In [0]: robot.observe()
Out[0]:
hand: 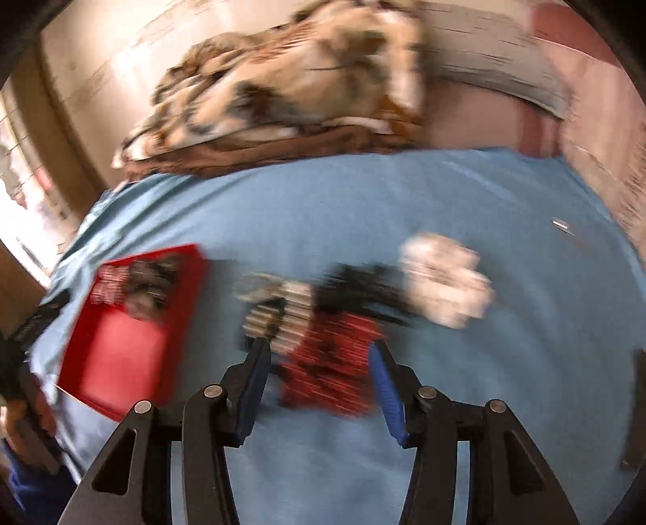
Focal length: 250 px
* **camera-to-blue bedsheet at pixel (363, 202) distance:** 0.33 m
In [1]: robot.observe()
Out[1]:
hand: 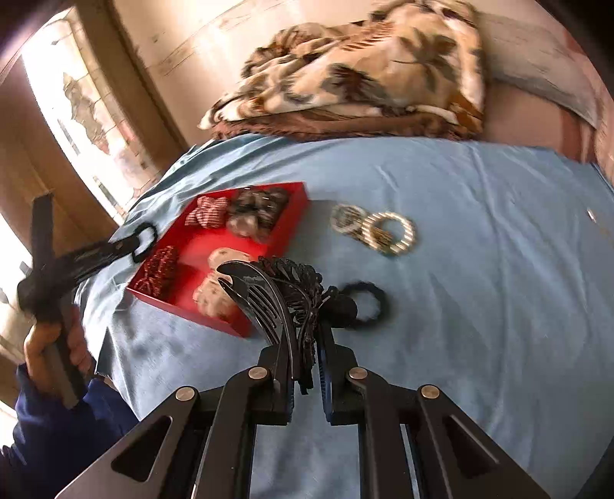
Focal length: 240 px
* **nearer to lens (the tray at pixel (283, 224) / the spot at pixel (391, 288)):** the spot at pixel (391, 288)
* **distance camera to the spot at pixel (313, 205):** 0.36 m
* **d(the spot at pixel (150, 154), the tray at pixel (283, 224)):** 1.15 m
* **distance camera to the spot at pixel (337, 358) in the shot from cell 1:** 0.08 m
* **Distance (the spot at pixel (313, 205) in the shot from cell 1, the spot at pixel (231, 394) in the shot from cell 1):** 0.33 m
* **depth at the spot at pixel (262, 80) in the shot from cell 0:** 0.33 m
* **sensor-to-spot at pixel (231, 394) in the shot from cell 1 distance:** 0.06 m
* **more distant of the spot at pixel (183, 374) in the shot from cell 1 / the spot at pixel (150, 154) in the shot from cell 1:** the spot at pixel (150, 154) in the shot from cell 1
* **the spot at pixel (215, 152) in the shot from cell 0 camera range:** 0.46 m
